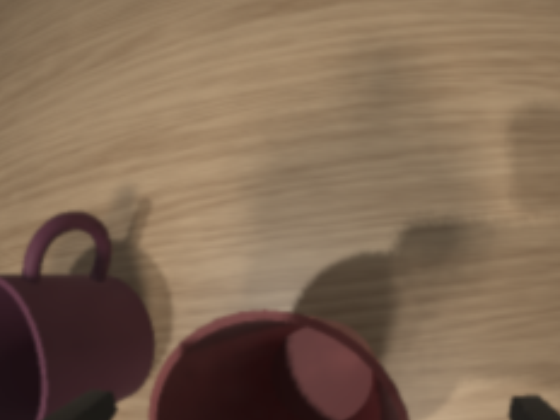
the spot at pixel (418, 162) depth: 22.0 cm
the spot at pixel (107, 73) depth (from camera): 28.3 cm
depth at the mug at (68, 331): 17.3 cm
camera range to the spot at pixel (92, 92): 28.4 cm
range the mug at (68, 331) to the spot at pixel (498, 59): 26.9 cm
distance from camera to the spot at pixel (254, 365): 19.6 cm
